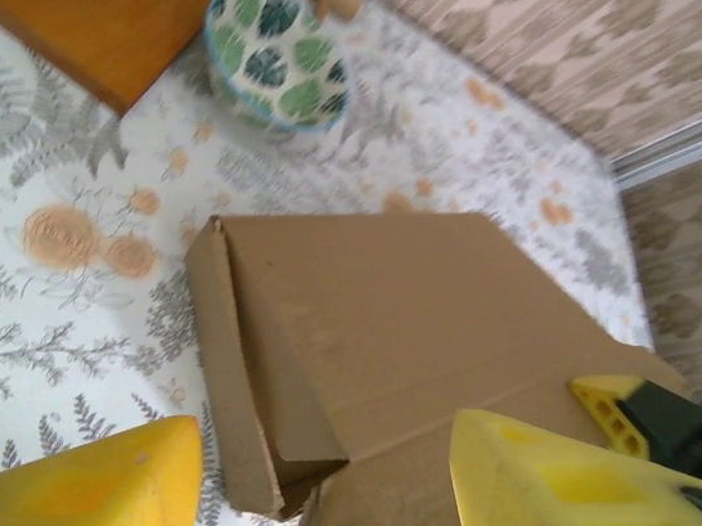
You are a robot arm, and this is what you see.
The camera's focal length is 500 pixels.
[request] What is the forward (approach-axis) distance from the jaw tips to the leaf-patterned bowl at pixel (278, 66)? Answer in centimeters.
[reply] 37.8 cm
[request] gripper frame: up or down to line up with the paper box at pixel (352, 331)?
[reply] down
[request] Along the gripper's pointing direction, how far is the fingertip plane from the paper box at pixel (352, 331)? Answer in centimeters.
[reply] 15.6 cm
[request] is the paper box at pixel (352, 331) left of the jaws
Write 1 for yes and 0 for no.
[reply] 0
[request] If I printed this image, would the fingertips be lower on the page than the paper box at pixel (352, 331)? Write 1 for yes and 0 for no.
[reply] 1
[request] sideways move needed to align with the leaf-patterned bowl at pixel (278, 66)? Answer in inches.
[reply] 1.4 in left
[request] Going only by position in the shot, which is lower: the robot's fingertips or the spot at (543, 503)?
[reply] the spot at (543, 503)
